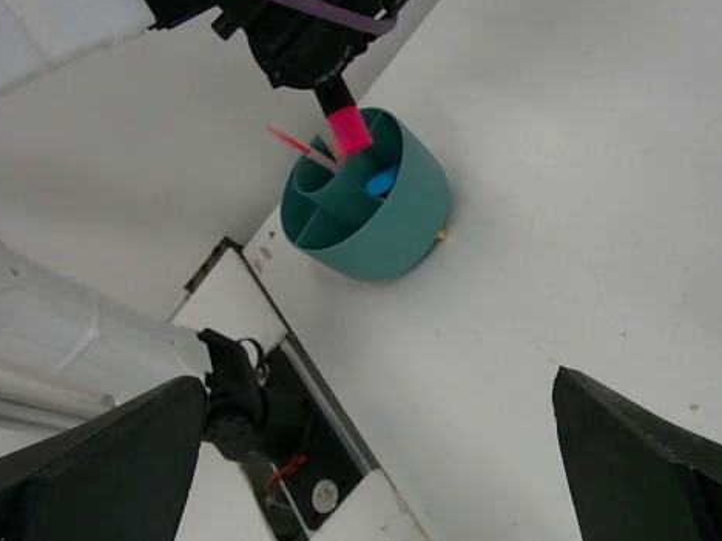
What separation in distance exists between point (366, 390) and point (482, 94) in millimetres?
318

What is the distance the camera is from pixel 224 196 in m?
0.787

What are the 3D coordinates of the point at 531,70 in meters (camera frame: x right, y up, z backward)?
(0.165, 0.194, -0.592)

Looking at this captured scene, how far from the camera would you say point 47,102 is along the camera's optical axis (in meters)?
0.647

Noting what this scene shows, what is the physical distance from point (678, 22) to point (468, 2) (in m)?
0.260

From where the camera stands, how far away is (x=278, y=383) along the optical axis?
63.8 centimetres

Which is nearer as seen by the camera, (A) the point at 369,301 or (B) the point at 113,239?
(A) the point at 369,301

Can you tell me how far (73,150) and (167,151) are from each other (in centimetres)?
9.8

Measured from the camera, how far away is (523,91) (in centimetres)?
58.6

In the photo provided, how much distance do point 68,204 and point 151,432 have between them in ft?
2.176

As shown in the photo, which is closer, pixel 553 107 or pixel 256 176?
pixel 553 107

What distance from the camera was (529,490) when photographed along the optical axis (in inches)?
16.66

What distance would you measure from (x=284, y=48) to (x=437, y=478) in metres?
0.334

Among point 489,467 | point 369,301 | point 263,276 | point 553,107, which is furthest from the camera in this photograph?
point 263,276

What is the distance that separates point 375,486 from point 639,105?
1.271 ft

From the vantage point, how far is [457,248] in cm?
56.0

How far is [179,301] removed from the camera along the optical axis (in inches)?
33.11

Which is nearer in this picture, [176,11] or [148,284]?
[176,11]

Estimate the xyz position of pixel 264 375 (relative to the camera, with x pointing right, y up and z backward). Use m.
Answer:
(-0.103, -0.113, -0.656)

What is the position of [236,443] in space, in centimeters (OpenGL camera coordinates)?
(-10.6, -14.9, -52.3)

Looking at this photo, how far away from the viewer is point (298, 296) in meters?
0.682

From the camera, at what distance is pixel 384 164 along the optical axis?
55.6 centimetres

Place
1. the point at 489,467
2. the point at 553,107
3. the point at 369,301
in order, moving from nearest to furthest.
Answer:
the point at 489,467 → the point at 553,107 → the point at 369,301
